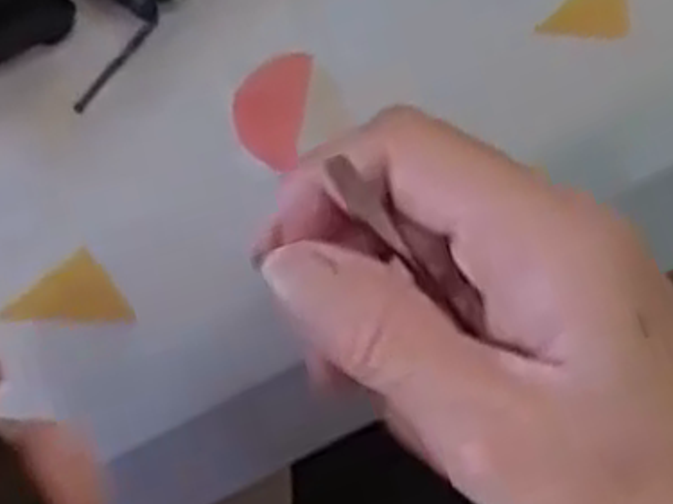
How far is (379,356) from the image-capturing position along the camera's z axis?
263 mm

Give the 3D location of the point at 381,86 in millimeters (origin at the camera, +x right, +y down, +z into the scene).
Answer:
(13, -48, 383)

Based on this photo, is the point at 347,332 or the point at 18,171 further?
the point at 18,171

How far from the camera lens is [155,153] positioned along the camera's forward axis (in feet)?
1.216

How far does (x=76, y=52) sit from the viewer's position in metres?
0.377

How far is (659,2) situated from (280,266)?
0.173 metres

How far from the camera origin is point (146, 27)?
38.0 cm

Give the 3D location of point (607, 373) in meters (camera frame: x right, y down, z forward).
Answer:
(0.050, 0.023, 0.250)

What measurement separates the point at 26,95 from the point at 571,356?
0.623 feet

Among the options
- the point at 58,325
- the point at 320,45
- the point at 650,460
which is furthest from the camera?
the point at 320,45

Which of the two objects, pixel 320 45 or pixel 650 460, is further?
pixel 320 45

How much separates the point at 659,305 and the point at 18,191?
0.186 meters

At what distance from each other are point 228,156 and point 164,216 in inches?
0.99

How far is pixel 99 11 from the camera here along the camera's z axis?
1.248 ft

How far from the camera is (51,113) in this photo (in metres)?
0.371

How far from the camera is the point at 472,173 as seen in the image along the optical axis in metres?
0.263

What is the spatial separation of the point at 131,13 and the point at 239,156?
0.178 feet

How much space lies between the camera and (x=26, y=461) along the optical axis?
0.264m

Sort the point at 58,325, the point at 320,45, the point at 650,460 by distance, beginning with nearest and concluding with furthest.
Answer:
the point at 650,460, the point at 58,325, the point at 320,45

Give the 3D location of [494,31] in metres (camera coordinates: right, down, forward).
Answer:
(0.046, -0.065, 0.389)

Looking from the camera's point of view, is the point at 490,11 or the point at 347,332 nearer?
the point at 347,332

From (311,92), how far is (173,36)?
0.044m

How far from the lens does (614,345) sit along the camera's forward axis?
252 mm
